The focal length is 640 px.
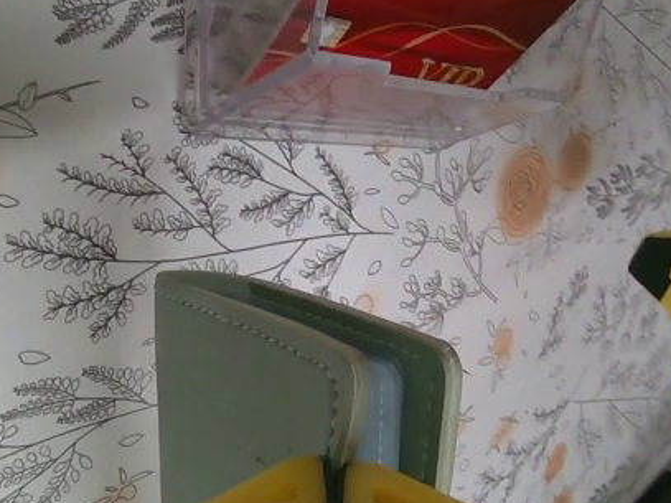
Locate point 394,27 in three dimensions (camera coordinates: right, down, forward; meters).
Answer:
(0.014, -0.054, 0.157)

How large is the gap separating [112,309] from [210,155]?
4.6 centimetres

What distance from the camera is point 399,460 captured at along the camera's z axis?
0.324 ft

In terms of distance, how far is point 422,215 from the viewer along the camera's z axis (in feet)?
0.754

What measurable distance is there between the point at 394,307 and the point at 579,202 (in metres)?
0.127

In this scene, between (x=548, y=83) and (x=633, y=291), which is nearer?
(x=548, y=83)

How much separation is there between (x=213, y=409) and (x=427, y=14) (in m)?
0.106

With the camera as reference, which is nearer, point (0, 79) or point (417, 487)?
point (417, 487)

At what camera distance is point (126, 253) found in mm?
157

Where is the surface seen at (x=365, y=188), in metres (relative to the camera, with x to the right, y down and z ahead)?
(0.009, -0.020, 0.208)

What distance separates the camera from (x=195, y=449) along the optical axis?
0.135 meters

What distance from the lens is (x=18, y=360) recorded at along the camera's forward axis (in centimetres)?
14.5

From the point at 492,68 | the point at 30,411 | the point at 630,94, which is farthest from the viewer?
the point at 630,94

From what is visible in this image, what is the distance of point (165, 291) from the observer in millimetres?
139

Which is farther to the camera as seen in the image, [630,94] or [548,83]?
[630,94]

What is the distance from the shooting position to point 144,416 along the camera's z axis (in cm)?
17.0

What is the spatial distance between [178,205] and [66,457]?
6.9 cm

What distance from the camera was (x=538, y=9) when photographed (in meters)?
0.176

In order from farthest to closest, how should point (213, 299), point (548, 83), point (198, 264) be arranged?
point (548, 83) > point (198, 264) > point (213, 299)

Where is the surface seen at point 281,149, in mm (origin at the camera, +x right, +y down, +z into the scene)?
(-15, -29, 182)

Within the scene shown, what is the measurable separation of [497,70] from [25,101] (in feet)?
0.434

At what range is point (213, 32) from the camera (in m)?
0.159

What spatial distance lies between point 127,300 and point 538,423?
0.777 feet
